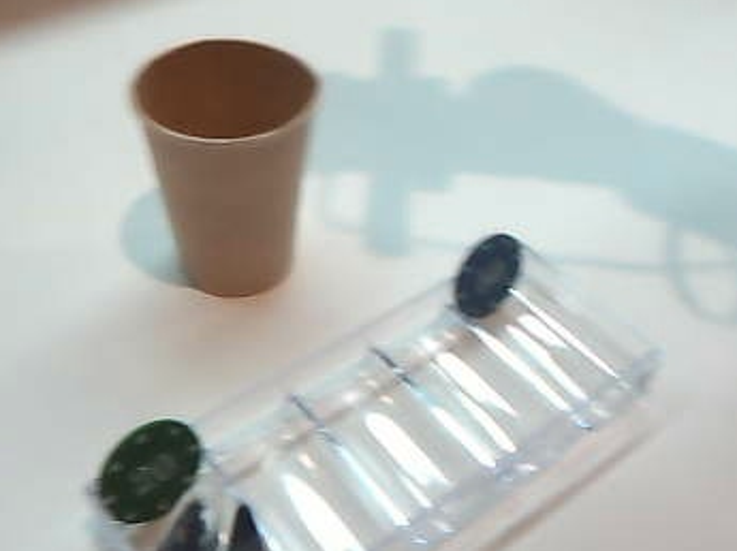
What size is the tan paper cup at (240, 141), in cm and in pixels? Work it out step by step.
Real span ≈ 10.5 cm
Edge pixels: (211, 42), (281, 277)
Span in the image = √((281 − 211)² + (277 − 42)²) = 245 px
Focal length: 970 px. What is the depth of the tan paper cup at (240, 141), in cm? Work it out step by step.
Depth = focal length × real span / span in the image = 970 × 10.5 / 245 = 41.6 cm
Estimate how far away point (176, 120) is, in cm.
41.3
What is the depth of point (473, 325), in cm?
40.4
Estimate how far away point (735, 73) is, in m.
0.560
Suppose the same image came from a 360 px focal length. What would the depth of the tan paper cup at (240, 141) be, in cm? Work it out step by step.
Depth = focal length × real span / span in the image = 360 × 10.5 / 245 = 15.4 cm
